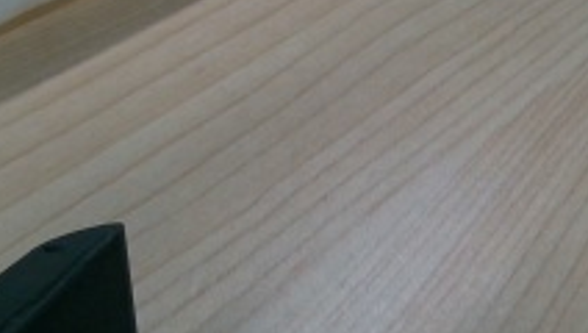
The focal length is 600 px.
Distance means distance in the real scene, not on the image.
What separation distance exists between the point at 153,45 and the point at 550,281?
0.378ft

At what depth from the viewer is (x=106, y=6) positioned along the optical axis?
17.4cm

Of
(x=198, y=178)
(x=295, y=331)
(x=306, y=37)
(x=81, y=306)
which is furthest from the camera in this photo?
(x=306, y=37)

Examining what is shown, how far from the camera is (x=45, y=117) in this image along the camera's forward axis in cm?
14.9

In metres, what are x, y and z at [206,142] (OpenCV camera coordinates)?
(-0.020, -0.005, 0.145)

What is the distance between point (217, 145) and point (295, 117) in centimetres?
2.0

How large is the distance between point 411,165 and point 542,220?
3.2 cm

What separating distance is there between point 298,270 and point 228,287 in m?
0.01

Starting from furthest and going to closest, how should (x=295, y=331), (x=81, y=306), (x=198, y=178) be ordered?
(x=198, y=178)
(x=295, y=331)
(x=81, y=306)

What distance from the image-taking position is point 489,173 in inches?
5.49

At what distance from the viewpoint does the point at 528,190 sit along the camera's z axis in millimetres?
136

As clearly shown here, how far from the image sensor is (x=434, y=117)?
150 millimetres

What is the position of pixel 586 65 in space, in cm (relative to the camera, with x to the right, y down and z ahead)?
(8.1, -2.8, 16.2)

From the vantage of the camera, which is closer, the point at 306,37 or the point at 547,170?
the point at 547,170

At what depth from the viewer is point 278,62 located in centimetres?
16.2

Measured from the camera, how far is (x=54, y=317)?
7.1 centimetres

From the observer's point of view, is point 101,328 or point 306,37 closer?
point 101,328

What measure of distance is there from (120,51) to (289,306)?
8.5 cm

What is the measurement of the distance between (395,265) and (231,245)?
0.114 feet

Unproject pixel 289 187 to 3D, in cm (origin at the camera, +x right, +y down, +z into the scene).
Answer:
(-0.1, 0.5, 13.7)

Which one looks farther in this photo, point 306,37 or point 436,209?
point 306,37

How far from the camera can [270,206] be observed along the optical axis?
0.439ft

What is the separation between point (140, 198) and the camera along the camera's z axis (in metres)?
0.14
